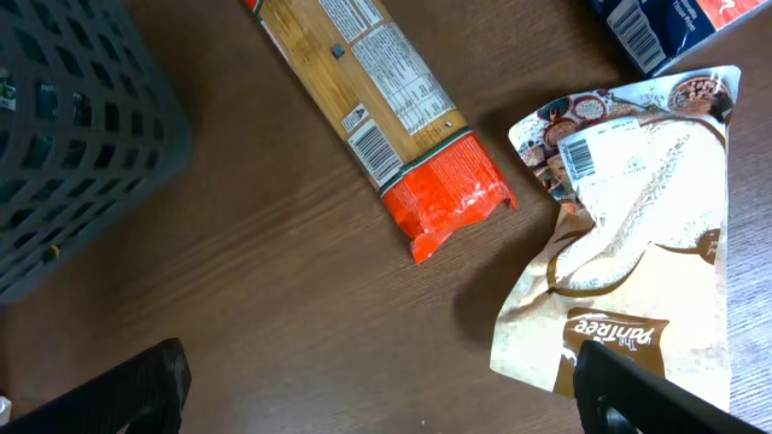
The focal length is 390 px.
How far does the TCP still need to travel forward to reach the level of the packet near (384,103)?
~22 centimetres.
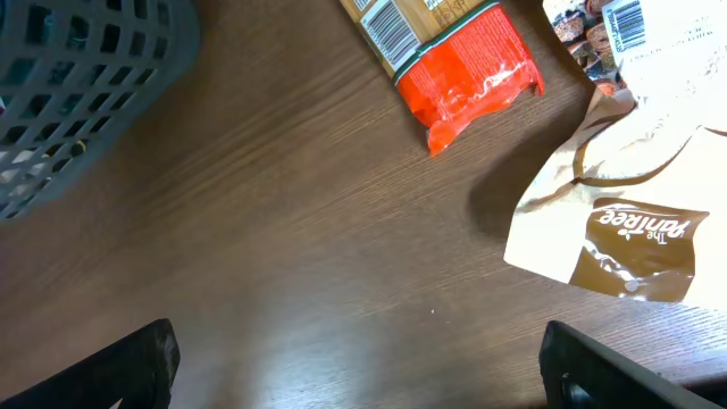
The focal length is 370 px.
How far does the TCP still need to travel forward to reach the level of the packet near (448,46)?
~19 centimetres.
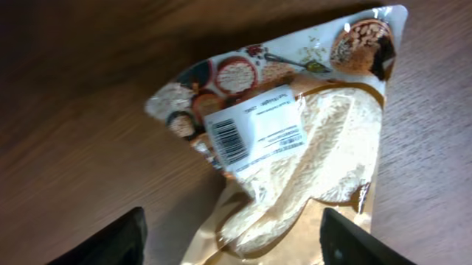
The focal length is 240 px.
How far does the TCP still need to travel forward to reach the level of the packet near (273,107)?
~4 centimetres.
